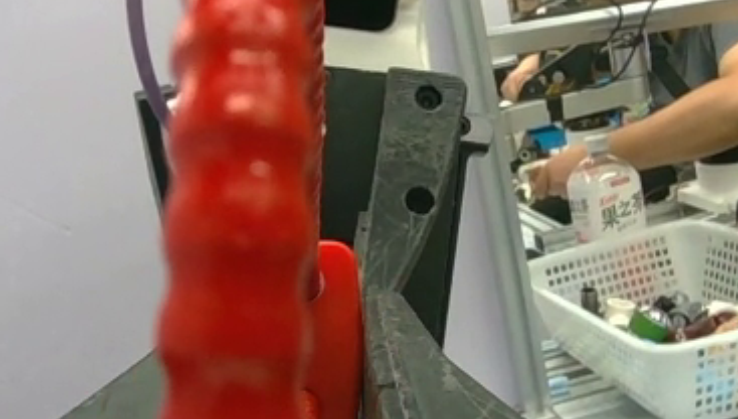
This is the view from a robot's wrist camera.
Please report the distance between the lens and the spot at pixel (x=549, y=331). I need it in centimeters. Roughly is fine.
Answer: ~105cm
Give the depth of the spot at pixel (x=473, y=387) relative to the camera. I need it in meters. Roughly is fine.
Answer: ~0.10m
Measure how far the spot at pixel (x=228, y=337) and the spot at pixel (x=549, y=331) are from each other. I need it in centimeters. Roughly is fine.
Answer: ~102cm
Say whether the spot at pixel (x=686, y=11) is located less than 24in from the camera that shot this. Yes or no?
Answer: no
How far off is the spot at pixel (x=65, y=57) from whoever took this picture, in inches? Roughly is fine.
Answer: ~32in
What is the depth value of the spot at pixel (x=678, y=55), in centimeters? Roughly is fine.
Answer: ~147cm
